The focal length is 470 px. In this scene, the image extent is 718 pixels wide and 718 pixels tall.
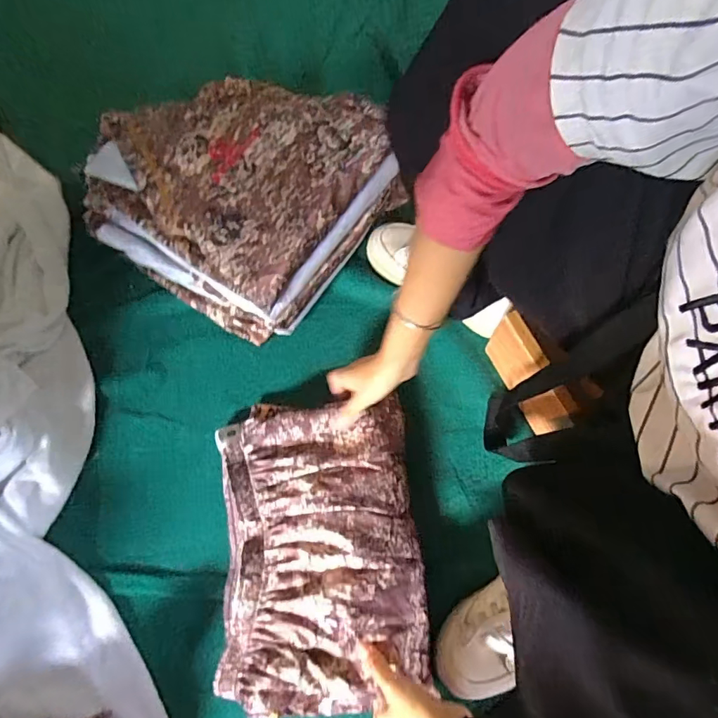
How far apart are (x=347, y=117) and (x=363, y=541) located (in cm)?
52.0

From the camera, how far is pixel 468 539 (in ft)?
1.851

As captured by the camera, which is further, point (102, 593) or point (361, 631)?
point (102, 593)

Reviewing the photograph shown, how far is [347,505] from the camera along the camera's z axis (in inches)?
21.06

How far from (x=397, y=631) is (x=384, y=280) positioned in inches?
18.28

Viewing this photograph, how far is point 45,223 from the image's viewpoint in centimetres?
69.5

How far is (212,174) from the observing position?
2.030ft

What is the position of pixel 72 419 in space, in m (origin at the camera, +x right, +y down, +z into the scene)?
(-0.365, 0.078, 0.593)

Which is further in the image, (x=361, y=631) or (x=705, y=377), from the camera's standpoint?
(x=361, y=631)

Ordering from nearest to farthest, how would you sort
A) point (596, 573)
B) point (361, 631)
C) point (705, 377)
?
point (596, 573)
point (705, 377)
point (361, 631)

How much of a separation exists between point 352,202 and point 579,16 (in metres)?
0.387

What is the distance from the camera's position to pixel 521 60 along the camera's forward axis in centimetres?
29.0

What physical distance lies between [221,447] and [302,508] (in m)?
0.136

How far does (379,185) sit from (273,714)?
636 mm

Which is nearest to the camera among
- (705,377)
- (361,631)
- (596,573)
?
(596,573)

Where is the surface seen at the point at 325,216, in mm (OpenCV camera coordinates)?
(-42, -177, 597)

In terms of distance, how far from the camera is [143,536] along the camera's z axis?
0.573 metres

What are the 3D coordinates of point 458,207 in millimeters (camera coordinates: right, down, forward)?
(77, -117, 370)

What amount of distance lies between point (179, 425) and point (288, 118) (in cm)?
42.8

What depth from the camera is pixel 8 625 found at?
0.507m

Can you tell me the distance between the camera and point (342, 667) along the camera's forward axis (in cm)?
48.2

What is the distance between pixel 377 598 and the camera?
19.54 inches

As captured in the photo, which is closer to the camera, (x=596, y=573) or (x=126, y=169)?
(x=596, y=573)
